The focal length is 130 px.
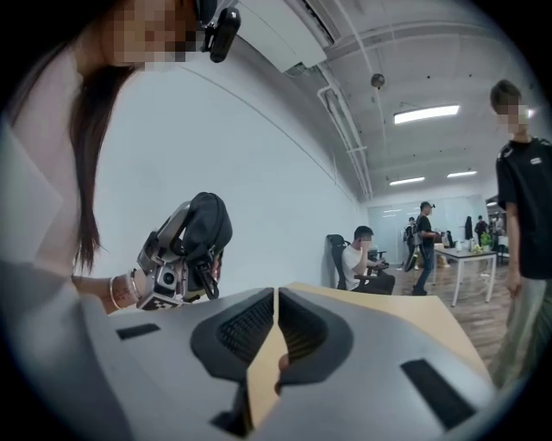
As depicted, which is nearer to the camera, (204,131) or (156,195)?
(156,195)

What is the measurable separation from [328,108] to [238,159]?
152.8 cm

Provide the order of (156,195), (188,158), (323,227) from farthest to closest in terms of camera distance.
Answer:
(323,227) → (188,158) → (156,195)

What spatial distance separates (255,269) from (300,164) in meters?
1.10

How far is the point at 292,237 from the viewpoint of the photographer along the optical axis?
1.10 meters

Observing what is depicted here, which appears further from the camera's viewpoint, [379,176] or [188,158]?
[379,176]

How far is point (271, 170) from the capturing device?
96.9cm

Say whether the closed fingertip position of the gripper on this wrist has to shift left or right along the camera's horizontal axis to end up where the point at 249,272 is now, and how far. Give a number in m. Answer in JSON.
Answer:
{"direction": "left", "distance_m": 0.157}

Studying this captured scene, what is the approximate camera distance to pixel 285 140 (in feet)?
3.78

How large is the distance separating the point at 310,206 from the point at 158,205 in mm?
1293

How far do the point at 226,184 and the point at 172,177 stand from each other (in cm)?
27.8

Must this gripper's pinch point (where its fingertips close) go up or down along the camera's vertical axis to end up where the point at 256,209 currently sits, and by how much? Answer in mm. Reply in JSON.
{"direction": "up", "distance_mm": 126}

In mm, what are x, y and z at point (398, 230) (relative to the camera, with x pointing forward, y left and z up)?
(3481, -4098, -316)

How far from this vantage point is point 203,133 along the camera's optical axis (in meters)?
0.58

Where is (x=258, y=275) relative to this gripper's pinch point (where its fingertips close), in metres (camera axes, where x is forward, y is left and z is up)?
(0.694, 0.111, -0.293)

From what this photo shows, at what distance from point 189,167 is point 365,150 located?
3733 mm

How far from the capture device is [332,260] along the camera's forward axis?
178.8 cm

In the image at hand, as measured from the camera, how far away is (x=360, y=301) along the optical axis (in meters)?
0.60

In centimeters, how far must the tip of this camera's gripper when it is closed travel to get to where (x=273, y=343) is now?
45.0

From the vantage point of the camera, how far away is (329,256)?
168.7 cm

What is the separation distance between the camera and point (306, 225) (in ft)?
4.22

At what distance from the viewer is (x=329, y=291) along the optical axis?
79.9 cm

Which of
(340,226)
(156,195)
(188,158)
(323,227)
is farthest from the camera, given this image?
(340,226)

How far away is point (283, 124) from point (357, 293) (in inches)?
62.92

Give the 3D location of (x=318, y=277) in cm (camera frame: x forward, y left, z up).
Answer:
(142.2, -48.5, -66.1)

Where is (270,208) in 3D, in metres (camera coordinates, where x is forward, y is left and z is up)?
(0.932, 0.046, 0.087)

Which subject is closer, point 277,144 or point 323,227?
point 277,144
